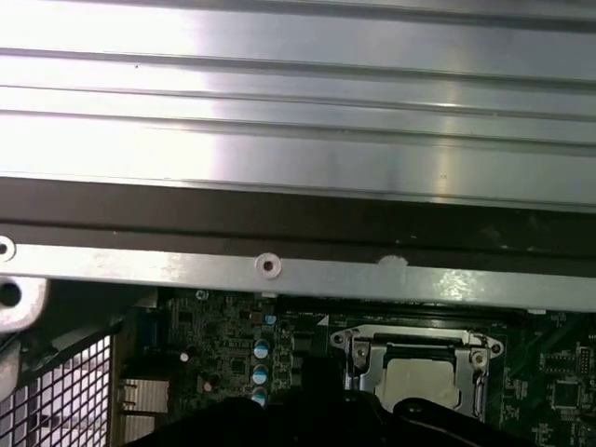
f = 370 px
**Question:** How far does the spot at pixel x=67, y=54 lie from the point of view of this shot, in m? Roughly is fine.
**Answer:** 0.23 m

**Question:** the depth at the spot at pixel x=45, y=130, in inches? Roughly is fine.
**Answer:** 9 in

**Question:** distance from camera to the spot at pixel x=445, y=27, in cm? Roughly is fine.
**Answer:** 24 cm

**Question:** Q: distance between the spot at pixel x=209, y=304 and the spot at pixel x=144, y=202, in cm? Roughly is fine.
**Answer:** 16 cm

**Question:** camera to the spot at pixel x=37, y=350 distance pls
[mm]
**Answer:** 94 mm

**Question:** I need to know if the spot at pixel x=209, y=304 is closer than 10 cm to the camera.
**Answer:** No

